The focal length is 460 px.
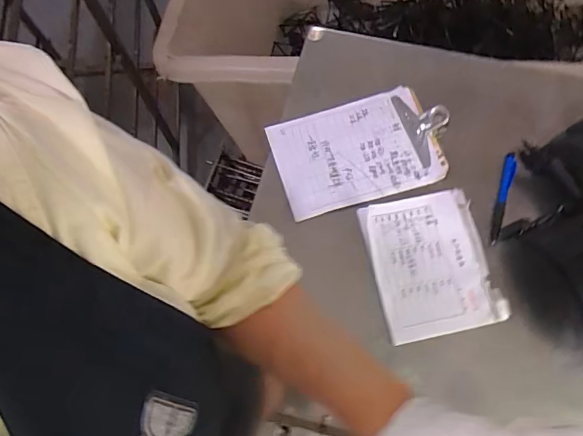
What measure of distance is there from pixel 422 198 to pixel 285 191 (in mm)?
179

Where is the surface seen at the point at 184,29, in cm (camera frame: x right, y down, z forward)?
(-31.8, -55.9, 136.4)

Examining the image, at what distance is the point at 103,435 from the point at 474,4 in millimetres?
1553

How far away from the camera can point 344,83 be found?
2.579 feet

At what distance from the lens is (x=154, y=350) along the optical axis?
0.927 ft

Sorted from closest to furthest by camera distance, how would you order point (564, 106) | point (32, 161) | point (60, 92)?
point (32, 161) < point (60, 92) < point (564, 106)

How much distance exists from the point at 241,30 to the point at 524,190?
965mm

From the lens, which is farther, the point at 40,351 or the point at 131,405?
the point at 131,405

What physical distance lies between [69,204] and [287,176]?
395mm

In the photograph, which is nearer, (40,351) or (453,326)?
(40,351)

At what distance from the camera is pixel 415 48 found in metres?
0.703

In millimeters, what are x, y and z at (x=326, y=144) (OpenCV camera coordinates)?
(48, -102, 637)

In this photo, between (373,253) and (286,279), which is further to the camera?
(373,253)

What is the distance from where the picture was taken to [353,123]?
2.111 feet

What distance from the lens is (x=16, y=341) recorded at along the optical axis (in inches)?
8.56

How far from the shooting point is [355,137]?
0.639m

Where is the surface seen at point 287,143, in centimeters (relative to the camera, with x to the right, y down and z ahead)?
(-0.5, -10.3, 63.8)

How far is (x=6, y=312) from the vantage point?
0.703 ft

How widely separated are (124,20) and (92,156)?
1.174 meters

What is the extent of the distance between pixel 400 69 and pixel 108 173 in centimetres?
59.4

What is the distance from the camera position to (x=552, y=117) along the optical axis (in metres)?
0.718

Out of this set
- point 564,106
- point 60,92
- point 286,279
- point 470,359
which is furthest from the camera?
point 564,106

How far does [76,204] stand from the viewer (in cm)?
24.1
